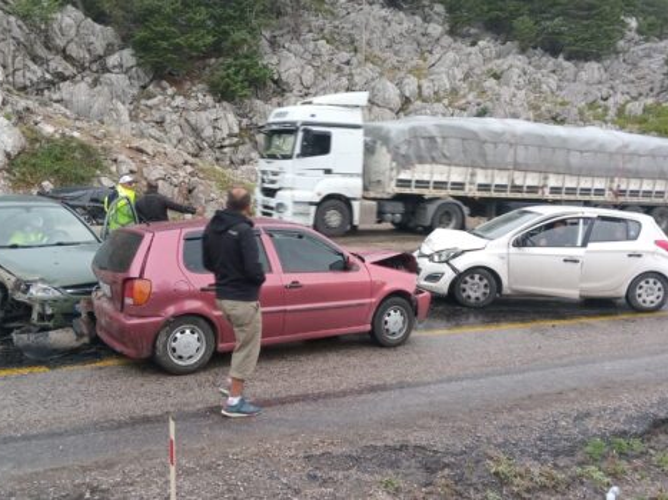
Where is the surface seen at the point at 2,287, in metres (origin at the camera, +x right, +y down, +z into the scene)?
(-3.62, 0.41, 7.67)

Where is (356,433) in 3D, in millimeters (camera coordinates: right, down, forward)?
(179, 1435, 5505)

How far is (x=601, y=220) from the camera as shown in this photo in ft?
35.5

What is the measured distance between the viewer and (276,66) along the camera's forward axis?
45388 millimetres

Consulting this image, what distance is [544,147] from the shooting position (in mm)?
21548

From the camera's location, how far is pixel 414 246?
17573 millimetres

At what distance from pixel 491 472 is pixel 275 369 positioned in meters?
2.79

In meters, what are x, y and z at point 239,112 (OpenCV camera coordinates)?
(-5.59, -8.17, 41.72)

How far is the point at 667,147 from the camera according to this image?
952 inches

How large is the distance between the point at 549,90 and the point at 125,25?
30.3 metres

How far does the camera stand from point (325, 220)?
18.5m

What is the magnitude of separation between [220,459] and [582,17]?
201ft

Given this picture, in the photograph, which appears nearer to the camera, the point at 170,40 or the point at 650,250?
the point at 650,250

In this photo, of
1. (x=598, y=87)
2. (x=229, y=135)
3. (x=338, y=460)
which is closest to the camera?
(x=338, y=460)

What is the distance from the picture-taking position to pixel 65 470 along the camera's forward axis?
465 centimetres

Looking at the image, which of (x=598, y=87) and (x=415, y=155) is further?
(x=598, y=87)

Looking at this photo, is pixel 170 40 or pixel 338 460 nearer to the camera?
pixel 338 460

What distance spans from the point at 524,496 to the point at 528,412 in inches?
63.0

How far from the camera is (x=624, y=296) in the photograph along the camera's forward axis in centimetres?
1078

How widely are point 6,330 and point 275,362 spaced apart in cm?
303

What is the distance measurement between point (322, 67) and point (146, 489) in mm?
45352

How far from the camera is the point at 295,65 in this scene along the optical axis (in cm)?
4577

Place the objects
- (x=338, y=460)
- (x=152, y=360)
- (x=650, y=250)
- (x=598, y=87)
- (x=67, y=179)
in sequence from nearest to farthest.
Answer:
(x=338, y=460)
(x=152, y=360)
(x=650, y=250)
(x=67, y=179)
(x=598, y=87)
